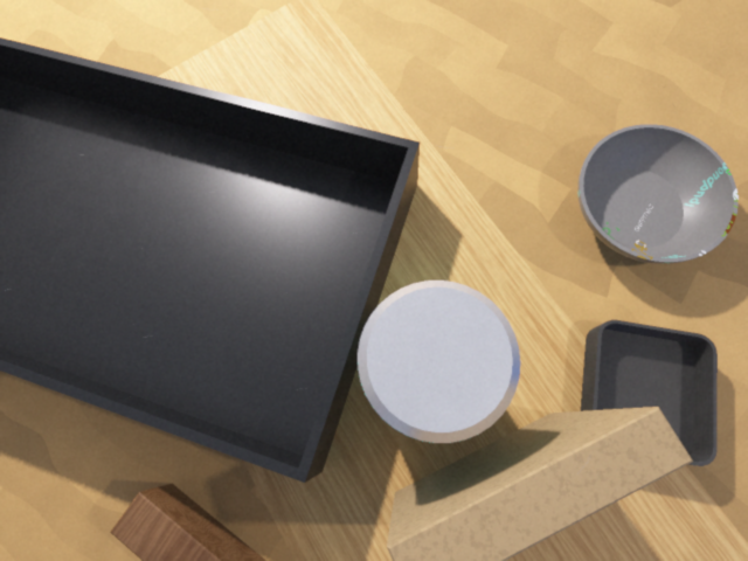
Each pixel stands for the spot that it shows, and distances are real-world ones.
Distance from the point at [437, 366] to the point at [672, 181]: 247 millimeters
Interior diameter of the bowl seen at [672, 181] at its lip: 90 millimeters
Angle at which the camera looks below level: 73°
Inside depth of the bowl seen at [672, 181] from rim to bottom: 26 millimeters
